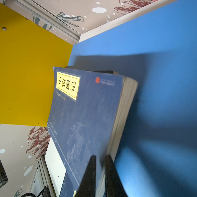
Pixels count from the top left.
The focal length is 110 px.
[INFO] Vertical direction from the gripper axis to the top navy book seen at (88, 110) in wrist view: up
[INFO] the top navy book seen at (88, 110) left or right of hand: left
